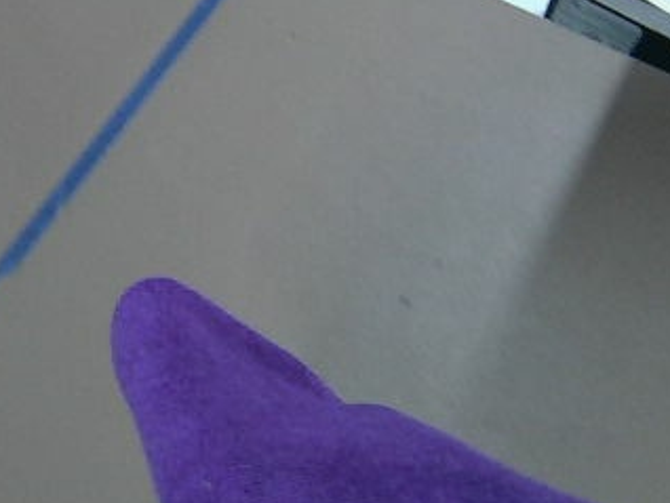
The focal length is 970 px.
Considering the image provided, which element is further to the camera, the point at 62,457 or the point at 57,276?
the point at 57,276

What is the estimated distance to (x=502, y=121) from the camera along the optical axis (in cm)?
49.6

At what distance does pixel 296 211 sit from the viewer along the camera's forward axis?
1.524ft

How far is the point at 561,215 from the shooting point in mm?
477

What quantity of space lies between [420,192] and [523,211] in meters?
0.049

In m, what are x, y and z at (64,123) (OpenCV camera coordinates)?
(-0.134, -0.064, 0.472)

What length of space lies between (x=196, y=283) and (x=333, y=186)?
0.271 ft

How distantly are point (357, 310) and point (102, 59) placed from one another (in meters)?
0.184

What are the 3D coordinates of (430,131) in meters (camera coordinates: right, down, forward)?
(0.046, -0.059, 0.490)

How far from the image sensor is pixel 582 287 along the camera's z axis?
46.3cm

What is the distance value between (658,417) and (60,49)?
0.335 metres

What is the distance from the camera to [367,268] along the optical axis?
456mm

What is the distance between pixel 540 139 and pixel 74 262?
23.4cm

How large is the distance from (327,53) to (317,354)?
162mm

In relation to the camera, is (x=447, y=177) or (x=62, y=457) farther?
(x=447, y=177)

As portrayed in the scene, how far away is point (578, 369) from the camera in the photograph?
44.7cm

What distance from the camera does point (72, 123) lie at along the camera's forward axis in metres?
0.472

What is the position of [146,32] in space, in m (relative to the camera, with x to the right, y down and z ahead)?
(-0.098, -0.114, 0.499)

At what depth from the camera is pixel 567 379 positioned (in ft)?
1.460

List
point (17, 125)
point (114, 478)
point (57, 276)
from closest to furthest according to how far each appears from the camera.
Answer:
point (114, 478)
point (57, 276)
point (17, 125)

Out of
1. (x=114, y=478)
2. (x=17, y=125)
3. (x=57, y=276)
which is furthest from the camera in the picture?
(x=17, y=125)

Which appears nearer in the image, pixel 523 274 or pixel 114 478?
pixel 114 478

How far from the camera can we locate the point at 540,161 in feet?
1.601
